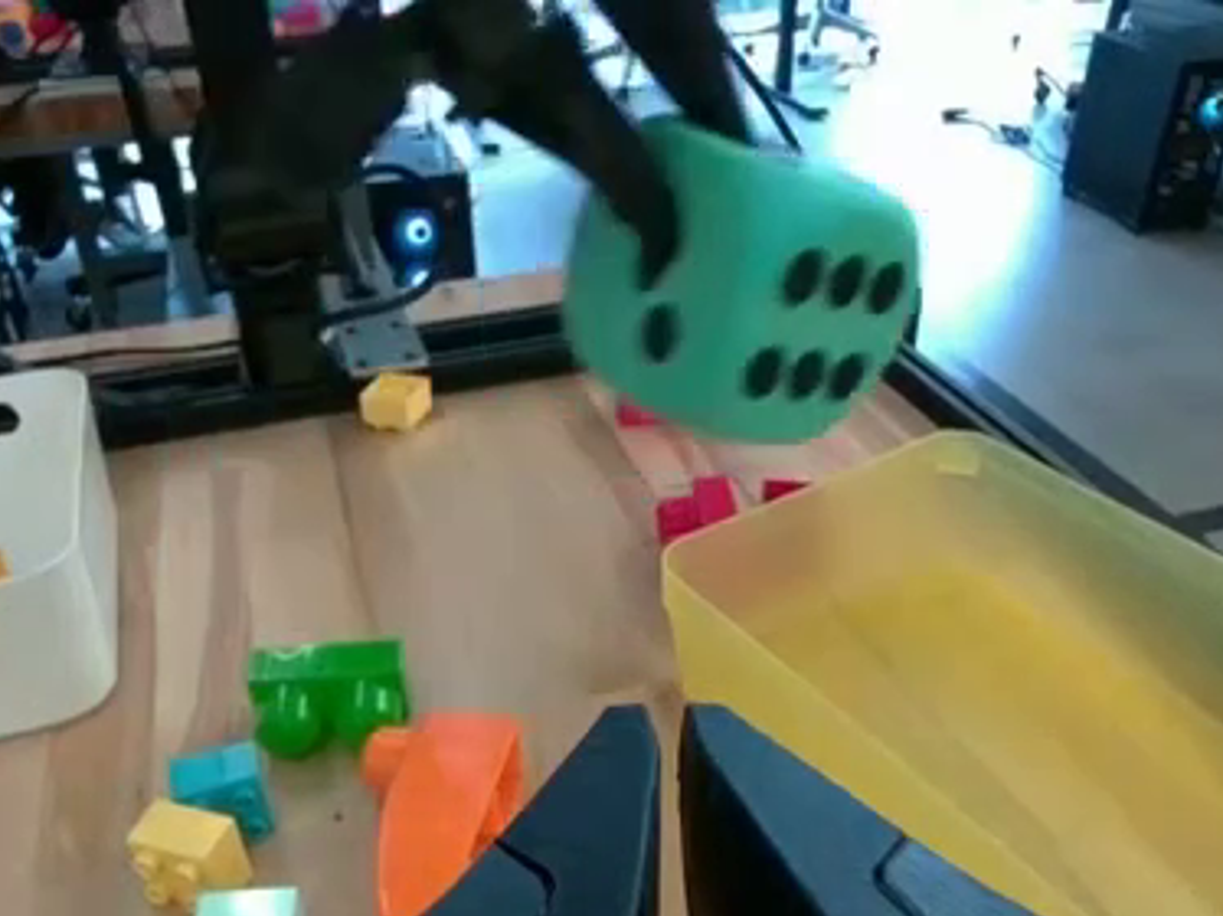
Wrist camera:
1. How long do you think the green block at (331,685) is in centimetres? Answer in a sentence.
The estimate for the length of the green block at (331,685) is 5.9 cm.
2. I'm about to grab the green block at (331,685). How wide is it in centimetres? Answer in a sentence.
Edge to edge, the green block at (331,685) spans 3.6 cm.
3. Of the yellow tray and the teal die at (753,341), which one is farther from the camera? Answer in a sentence.
For the teal die at (753,341) versus the yellow tray, the deeper object is the yellow tray.
